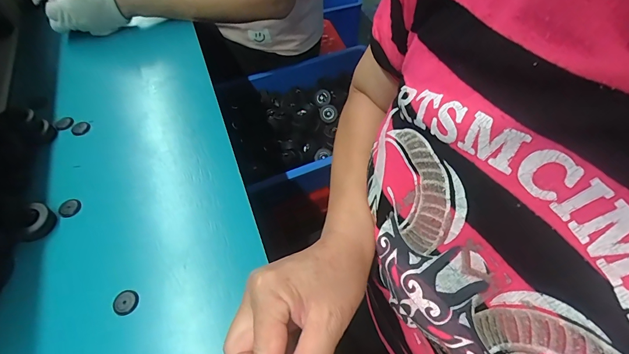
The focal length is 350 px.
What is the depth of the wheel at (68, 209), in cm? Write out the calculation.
Edges: (58, 208), (81, 208)
Real span ~ 2.5 cm
Apparent span = 81 - 58 = 23 px
Depth = focal length * real span / apparent span = 350 * 2.5 / 23 = 38.0 cm
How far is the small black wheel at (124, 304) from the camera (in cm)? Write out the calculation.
Edges: (112, 302), (138, 302)
Real span ~ 2.3 cm
Apparent span = 138 - 112 = 26 px
Depth = focal length * real span / apparent span = 350 * 2.3 / 26 = 31.0 cm
